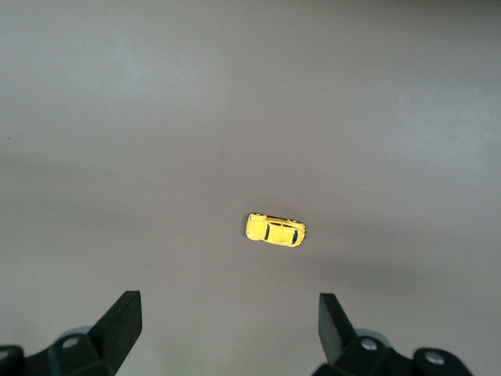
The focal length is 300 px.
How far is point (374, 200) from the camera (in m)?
0.545
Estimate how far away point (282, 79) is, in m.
0.514
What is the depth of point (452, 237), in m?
0.552
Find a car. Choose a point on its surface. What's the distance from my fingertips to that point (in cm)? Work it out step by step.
Where the fingertips would meet: pixel (232, 299), depth ≈ 16.4 cm
Car: pixel (275, 229), depth ≈ 52.6 cm
Forward = object depth - fingertip depth = 52.6 - 16.4 = 36.2 cm
Right of the fingertips ≈ 5.0 cm
Down from the fingertips ≈ 1.1 cm
Distance = sqrt(forward^2 + right^2 + down^2) = sqrt(36.2^2 + 5.0^2 + 1.1^2) = 36.6 cm
